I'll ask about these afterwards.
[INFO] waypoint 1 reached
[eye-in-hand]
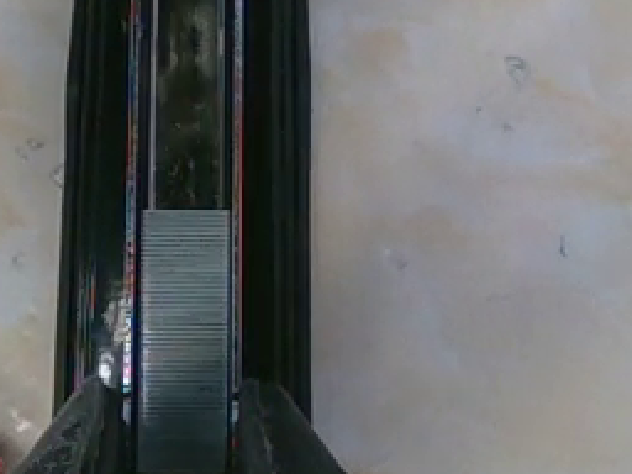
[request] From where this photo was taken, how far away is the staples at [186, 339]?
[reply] 13.7 centimeters
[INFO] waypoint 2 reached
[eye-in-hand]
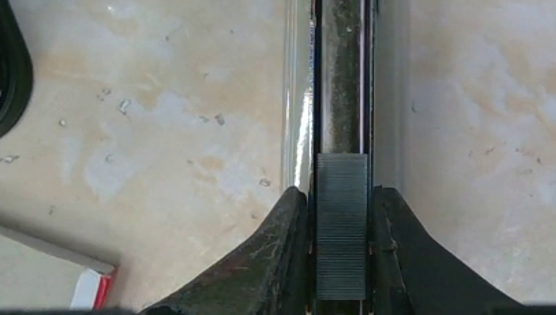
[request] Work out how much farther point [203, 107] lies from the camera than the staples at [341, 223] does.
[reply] 3.8 centimeters
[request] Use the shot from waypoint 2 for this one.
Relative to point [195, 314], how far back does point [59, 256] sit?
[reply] 10.2 centimeters
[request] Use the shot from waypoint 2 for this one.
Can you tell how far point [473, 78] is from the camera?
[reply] 16.1 centimeters
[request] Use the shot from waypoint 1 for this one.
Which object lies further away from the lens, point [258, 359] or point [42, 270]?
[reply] Point [42, 270]
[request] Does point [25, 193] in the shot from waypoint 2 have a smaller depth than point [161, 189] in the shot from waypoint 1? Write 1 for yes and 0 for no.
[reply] 0
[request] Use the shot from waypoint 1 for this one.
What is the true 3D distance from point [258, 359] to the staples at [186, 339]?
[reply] 1.5 centimeters
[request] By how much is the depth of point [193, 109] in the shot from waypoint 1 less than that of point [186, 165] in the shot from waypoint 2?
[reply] 3.2 centimeters
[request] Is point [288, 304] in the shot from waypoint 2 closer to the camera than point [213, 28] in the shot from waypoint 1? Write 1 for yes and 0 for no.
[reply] 1
